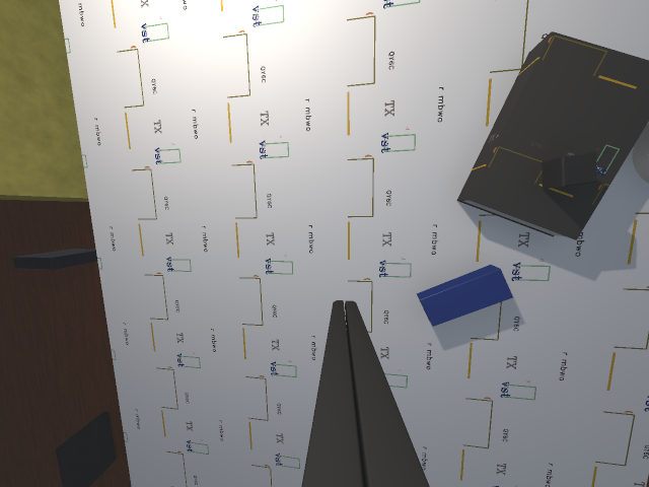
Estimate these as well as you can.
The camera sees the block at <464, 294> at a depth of 32 cm.
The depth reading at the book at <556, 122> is 27 cm.
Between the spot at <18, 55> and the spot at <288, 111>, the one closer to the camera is the spot at <288, 111>.
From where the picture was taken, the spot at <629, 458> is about 34 cm away.
